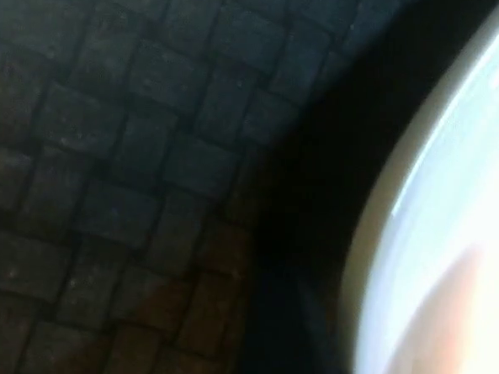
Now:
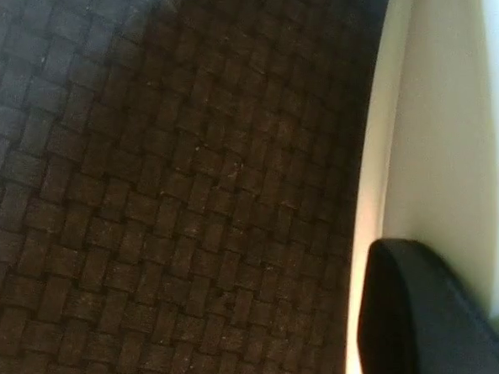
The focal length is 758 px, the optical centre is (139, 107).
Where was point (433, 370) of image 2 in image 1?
on the gripper
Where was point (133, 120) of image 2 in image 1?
[394, 85]
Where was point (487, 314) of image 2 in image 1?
on the gripper
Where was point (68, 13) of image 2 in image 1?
out of view
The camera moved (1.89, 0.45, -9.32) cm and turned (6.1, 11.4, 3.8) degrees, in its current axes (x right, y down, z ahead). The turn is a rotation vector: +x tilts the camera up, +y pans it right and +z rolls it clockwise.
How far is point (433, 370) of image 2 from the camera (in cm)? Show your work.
Same point in image 1: it moves with the camera, so can't triangulate
Estimated depth ~ 8.5 cm
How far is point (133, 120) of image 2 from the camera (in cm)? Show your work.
Same point in image 1: (394, 85)
Lens distortion: small
Without the rotation = (394, 85) rotated by (-6.1, -11.4, -3.8) degrees = (236, 154)
Parallax in x = 236 - 133 = 103 px
Pixels from centre = 236 - 139 = 97 px
Depth = (focal length * move right - pixels from centre * move ahead) / parallax = (758 * 1.89 - 97 * (-9.32)) / 103 = (1432.62 - (-904.04)) / 103 = 2336.66 / 103 = 22.7 cm
